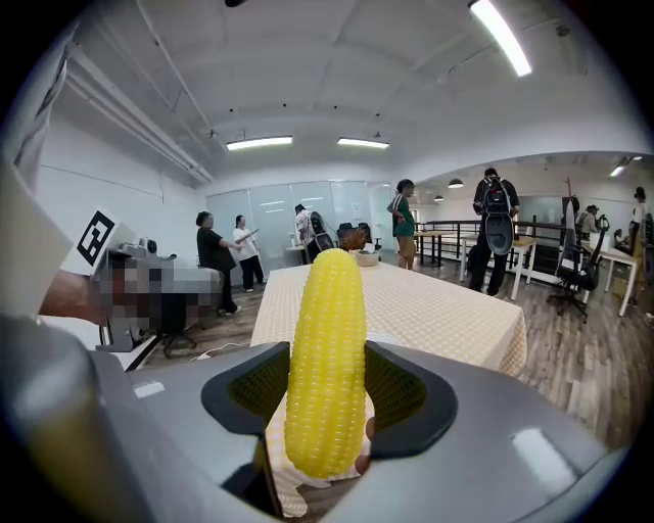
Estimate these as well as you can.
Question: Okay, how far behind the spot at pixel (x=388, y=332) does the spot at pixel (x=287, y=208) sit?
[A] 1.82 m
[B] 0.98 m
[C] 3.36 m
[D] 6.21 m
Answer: [C] 3.36 m

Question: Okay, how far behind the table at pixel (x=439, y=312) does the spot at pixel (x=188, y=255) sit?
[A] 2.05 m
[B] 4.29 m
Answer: [A] 2.05 m

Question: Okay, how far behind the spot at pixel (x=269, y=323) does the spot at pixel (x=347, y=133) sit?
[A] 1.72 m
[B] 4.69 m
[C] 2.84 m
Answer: [C] 2.84 m

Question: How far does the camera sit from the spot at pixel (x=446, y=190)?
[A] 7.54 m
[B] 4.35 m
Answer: [B] 4.35 m

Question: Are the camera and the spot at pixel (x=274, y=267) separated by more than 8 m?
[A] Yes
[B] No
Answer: [B] No

